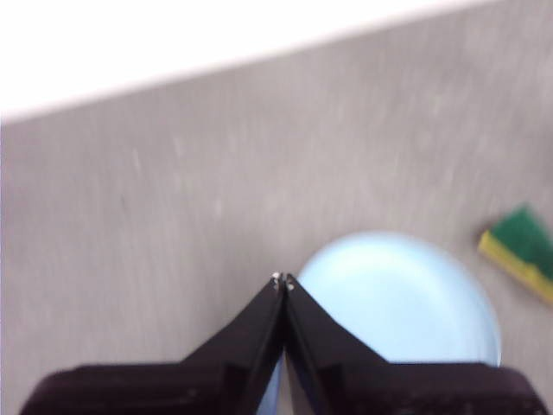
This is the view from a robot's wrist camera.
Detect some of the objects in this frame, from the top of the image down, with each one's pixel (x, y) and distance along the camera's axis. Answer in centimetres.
green yellow sponge: [519, 243]; 44.9 cm
light blue plate: [403, 297]; 43.2 cm

